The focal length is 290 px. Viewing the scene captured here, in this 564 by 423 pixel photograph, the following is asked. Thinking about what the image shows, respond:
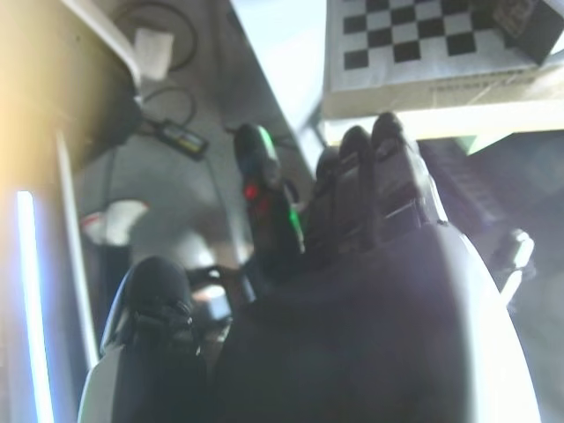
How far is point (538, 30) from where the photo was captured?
0.456 ft

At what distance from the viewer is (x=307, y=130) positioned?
52.7 cm
